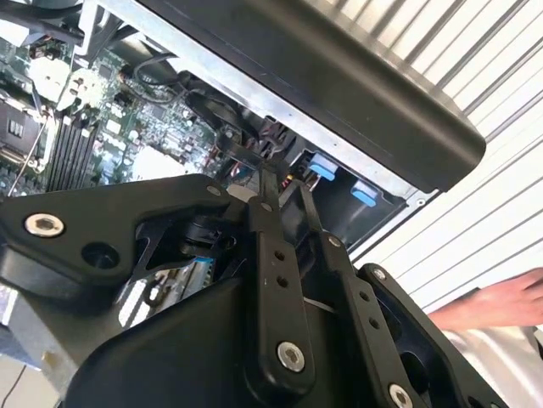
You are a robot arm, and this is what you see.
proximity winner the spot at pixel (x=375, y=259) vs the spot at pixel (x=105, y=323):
The spot at pixel (x=105, y=323)
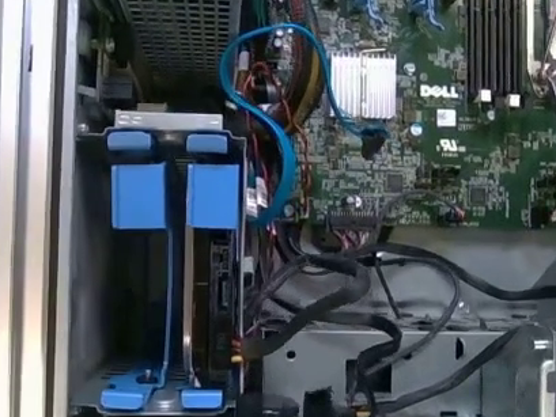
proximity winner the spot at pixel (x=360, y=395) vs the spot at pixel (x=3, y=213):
The spot at pixel (x=360, y=395)
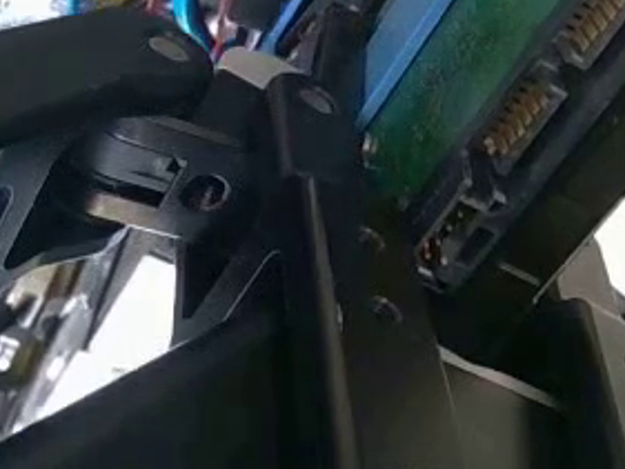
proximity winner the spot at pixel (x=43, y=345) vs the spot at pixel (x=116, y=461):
The spot at pixel (x=116, y=461)
